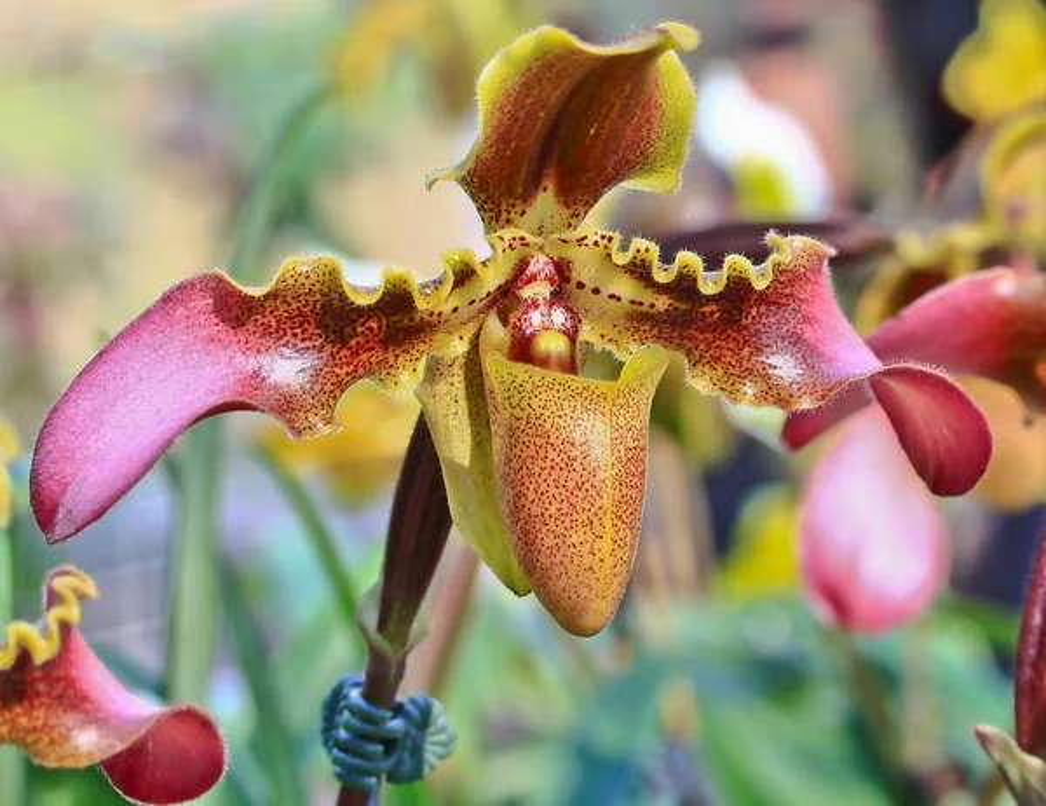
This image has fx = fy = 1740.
### Which measures more along its longest side: the blue twist tie at (382, 737) or the orchid flower at (513, 337)?
The orchid flower

### Estimate depth: the orchid flower at (513, 337).
210 mm

